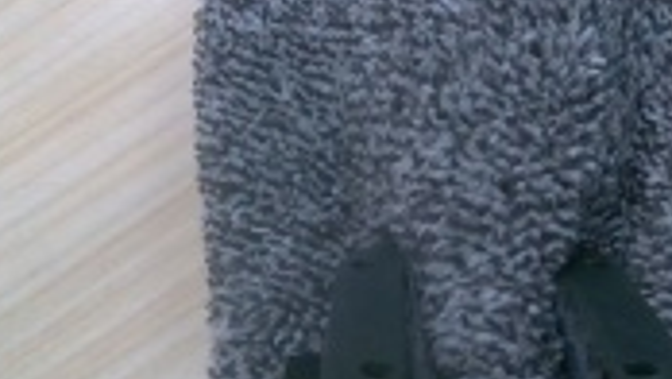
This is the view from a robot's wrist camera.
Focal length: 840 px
Prompt: What's the camera's distance to the spot at pixel (5,1)? In cm, please.
Response: 19.0 cm

Prompt: What's the camera's distance to the spot at pixel (608,5)? In cm, please.
Response: 10.0 cm

Prompt: What's the camera's distance to the spot at pixel (484,276)? In cm, please.
Response: 9.2 cm

Prompt: What's the camera's distance to the spot at pixel (476,334)? In cm, please.
Response: 8.9 cm

Prompt: What's the camera's distance to the spot at pixel (307,56)? In cm, please.
Response: 12.0 cm

Prompt: What's the camera's distance to the spot at pixel (148,1)? In cm, please.
Response: 18.3 cm

